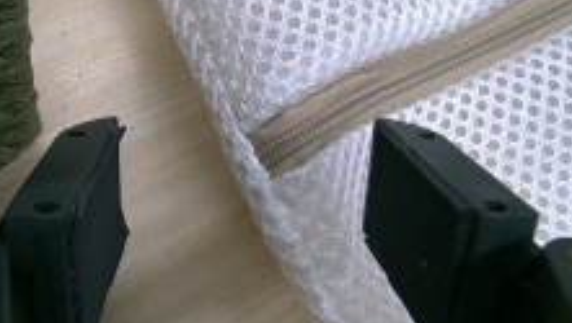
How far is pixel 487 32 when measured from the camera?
0.570ft

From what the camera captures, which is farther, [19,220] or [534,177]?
[534,177]

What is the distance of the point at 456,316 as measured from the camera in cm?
8.3

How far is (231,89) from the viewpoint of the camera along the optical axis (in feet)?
0.433

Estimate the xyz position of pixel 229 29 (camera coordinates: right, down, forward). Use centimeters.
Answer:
(-1.4, -3.2, 13.5)

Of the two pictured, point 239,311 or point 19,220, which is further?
point 239,311

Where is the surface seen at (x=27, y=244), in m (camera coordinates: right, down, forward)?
(-0.034, 0.011, 0.071)

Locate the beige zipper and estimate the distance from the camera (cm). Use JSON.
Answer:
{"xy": [487, 34], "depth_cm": 17.3}

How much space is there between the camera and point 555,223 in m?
0.160

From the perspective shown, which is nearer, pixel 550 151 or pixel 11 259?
pixel 11 259

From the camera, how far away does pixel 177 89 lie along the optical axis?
0.148m

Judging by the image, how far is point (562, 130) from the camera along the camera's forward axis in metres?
0.173

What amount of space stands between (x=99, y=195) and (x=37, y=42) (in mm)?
74

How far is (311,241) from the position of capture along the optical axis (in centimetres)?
13.1

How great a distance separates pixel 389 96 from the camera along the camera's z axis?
6.06 inches

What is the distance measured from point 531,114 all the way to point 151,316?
12.0 cm

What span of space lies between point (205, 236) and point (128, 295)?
2.4 cm
